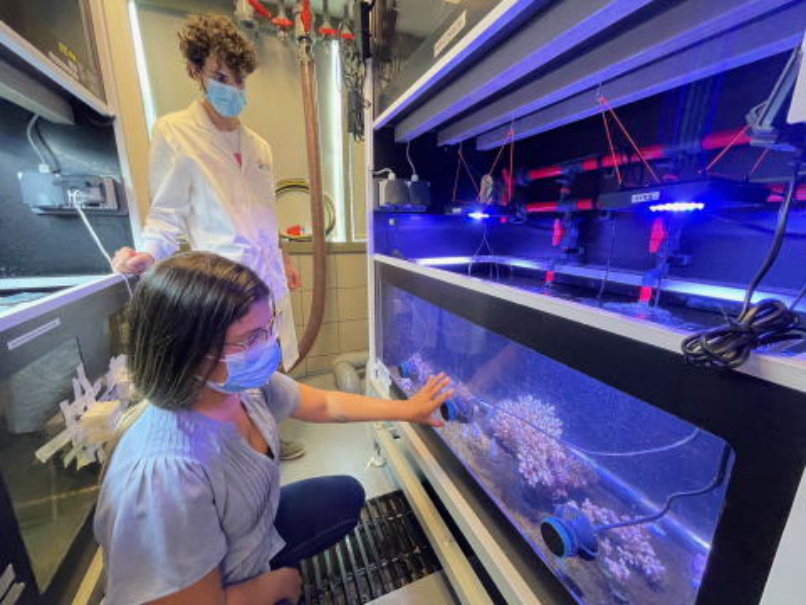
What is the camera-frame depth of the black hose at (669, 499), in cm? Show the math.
Opposite edges: (596, 532), (731, 448)
True size parallel to the image plane ≈ 19.0 cm
Apparent size = sqrt((731 - 596)^2 + (532 - 448)^2) = 159 px
Focal length ≈ 330 px
Distance = focal length * true size / apparent size = 330 * 19.0 / 159 = 39.4 cm
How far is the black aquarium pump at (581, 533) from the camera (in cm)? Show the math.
Opposite edges: (544, 541), (726, 473)
True size parallel to the image plane ≈ 34.1 cm
Apparent size = sqrt((726 - 544)^2 + (541 - 473)^2) = 194 px
Distance = focal length * true size / apparent size = 330 * 34.1 / 194 = 58.0 cm
